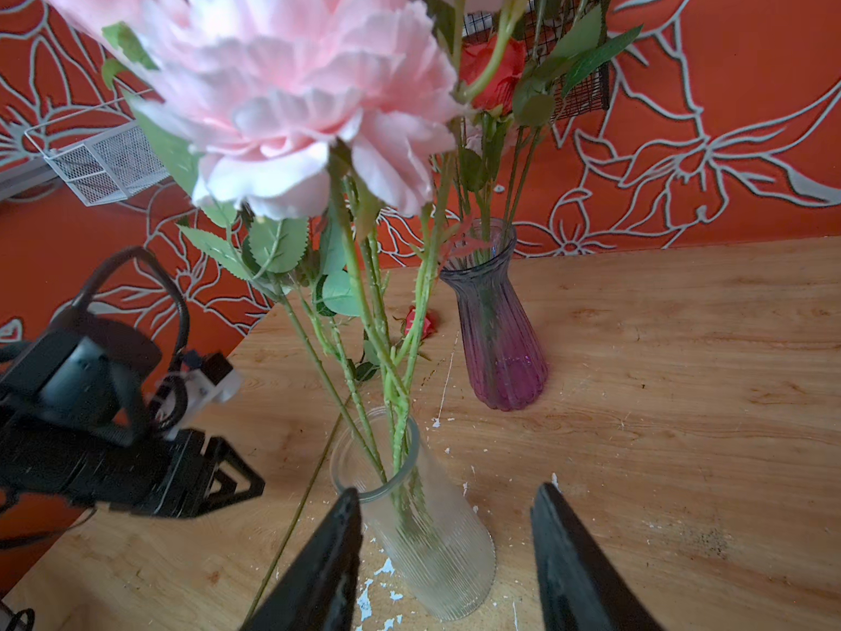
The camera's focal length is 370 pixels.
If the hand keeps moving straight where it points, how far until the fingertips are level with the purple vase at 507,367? About 29.4cm
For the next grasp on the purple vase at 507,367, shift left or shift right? Right
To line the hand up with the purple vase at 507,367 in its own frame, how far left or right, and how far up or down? Right 7.4cm; down 18.5cm
